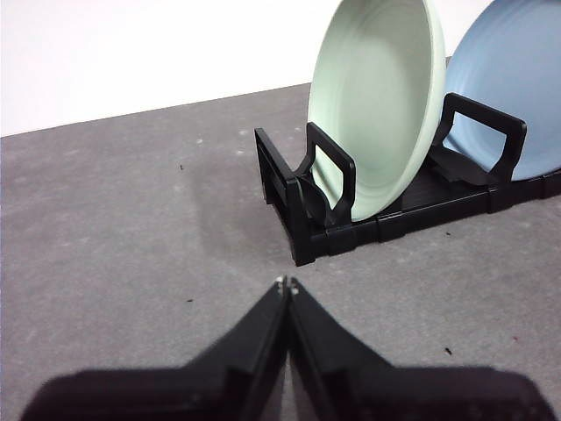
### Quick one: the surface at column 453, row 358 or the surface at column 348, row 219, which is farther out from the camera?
The surface at column 348, row 219 is deeper.

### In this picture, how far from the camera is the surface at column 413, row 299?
Its depth is about 0.288 metres.

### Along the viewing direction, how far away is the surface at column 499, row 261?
It's 0.310 metres away.

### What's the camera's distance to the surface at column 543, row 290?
I'd estimate 0.280 metres.

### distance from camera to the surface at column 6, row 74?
About 0.668 metres.

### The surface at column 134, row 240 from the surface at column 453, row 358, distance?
0.295 metres

